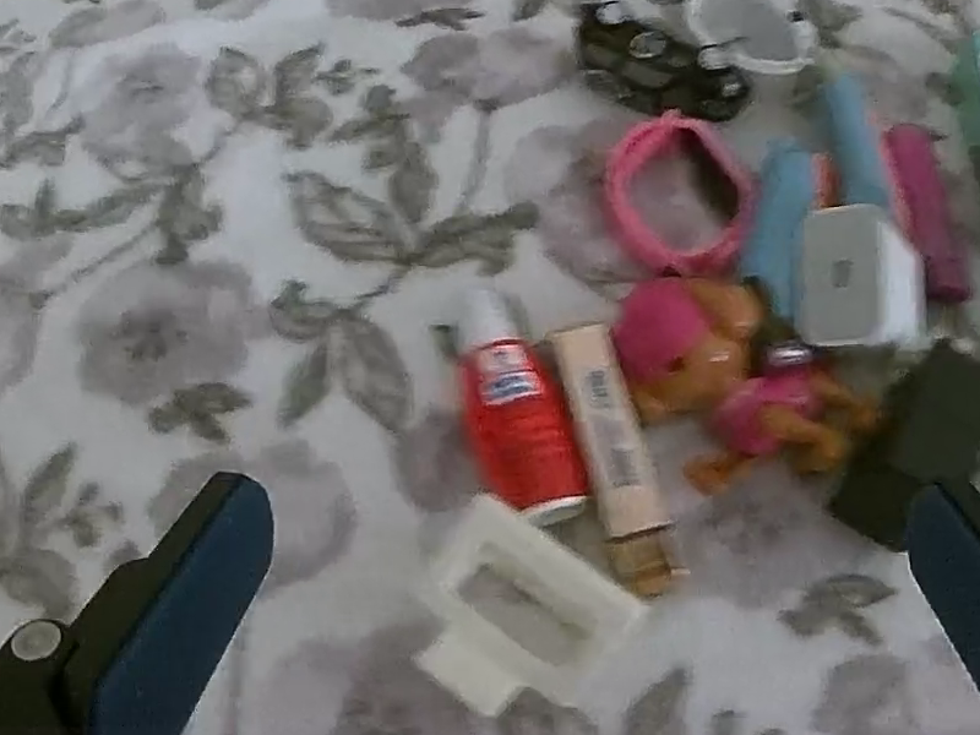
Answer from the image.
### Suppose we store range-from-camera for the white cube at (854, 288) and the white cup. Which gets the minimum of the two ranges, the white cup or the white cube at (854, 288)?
the white cube

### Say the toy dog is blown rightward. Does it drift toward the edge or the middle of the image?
the edge

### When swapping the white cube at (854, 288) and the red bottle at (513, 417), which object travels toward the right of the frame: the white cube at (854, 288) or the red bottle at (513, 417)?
the red bottle

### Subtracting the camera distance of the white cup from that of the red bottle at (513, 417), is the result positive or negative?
negative

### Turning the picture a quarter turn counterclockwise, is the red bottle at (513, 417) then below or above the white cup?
below

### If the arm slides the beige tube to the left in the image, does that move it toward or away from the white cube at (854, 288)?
away from

